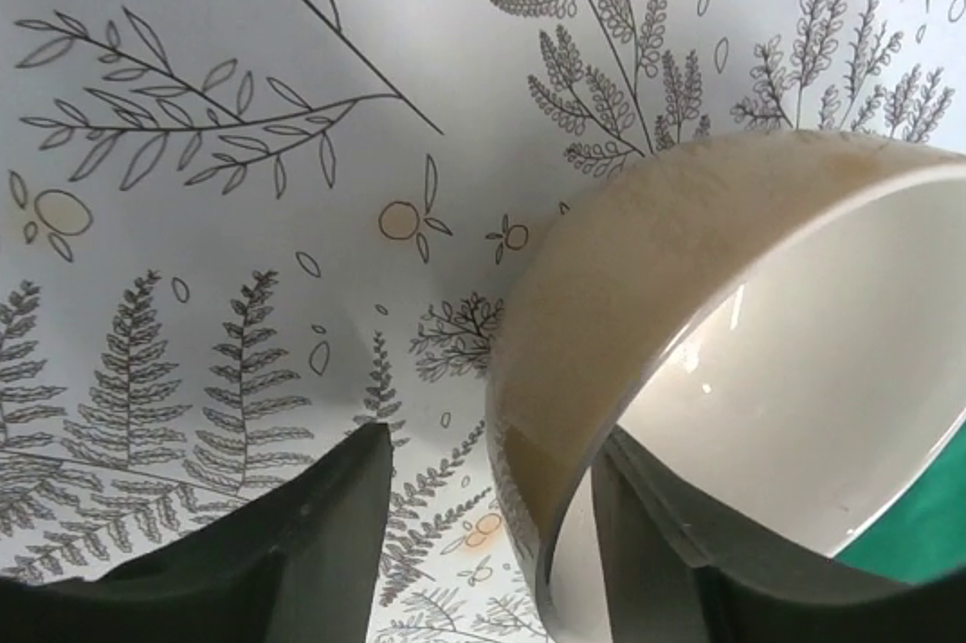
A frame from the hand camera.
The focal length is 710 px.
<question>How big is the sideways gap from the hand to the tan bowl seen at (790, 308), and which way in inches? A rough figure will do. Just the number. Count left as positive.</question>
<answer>-3</answer>
